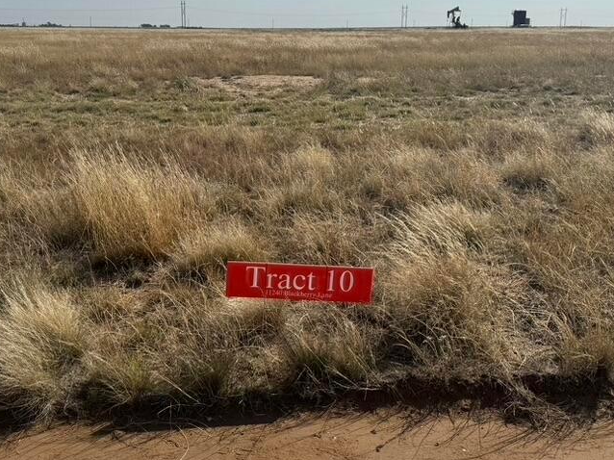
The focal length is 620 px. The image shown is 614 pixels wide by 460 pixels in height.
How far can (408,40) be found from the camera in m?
49.1

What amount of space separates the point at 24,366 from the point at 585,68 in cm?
2410

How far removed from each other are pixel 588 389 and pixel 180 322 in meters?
2.22

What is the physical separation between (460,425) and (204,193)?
3577 mm

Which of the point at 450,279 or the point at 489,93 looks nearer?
the point at 450,279

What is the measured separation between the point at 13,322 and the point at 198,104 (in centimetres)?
1199

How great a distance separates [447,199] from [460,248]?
5.23ft

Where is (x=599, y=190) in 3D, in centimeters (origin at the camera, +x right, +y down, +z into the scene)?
(281, -40, 617)

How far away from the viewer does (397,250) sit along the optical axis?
4.62 m

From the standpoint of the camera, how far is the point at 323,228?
5.10 m

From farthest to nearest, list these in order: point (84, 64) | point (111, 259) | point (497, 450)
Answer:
point (84, 64) > point (111, 259) > point (497, 450)

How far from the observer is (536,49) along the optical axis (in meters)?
35.5

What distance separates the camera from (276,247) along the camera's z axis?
4.91 m

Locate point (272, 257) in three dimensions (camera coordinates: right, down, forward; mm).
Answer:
(-264, 202, 4730)

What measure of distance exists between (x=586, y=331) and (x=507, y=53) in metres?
29.7

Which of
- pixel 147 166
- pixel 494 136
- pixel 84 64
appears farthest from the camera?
pixel 84 64

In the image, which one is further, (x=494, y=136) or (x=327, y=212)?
(x=494, y=136)

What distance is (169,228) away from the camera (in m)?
4.86

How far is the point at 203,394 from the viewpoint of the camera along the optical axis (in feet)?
10.1

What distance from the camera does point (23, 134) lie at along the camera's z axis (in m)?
10.1

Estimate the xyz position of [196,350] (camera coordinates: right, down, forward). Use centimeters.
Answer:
(-59, 64, 334)

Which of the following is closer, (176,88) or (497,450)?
(497,450)

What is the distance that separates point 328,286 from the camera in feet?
10.1
